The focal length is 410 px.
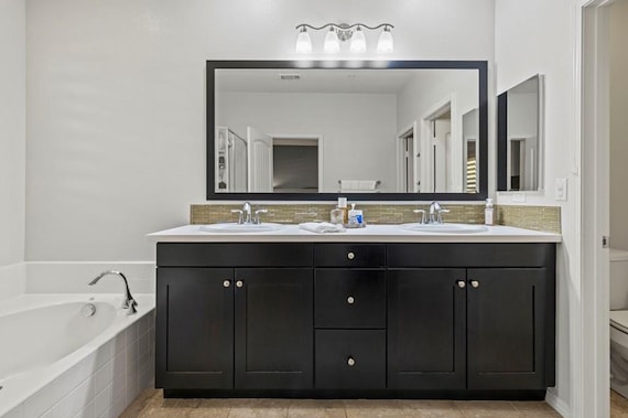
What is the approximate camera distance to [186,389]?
2137mm

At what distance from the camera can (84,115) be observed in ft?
8.44

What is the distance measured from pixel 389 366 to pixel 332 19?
208cm

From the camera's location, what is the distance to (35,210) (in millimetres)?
2591

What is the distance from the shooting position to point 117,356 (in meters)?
1.99

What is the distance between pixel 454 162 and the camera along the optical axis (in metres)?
2.60

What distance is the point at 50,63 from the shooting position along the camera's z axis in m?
2.56

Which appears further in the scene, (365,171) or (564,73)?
(365,171)

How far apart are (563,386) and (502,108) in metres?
1.55

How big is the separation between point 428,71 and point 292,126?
933mm

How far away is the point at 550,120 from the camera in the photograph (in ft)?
6.70

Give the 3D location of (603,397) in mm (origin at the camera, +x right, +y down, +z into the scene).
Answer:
(1288, 838, 1832)

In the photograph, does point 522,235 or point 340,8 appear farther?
point 340,8

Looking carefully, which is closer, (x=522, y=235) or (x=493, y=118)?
(x=522, y=235)

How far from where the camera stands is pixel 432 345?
2.03 m

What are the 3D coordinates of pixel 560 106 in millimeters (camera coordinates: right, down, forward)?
(1191, -496, 1959)

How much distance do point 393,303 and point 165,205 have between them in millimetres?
1534

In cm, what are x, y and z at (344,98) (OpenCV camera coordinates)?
(19, -70, 258)

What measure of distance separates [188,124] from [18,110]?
1.03 metres

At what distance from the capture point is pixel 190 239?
2.03 meters

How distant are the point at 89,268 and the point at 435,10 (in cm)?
275
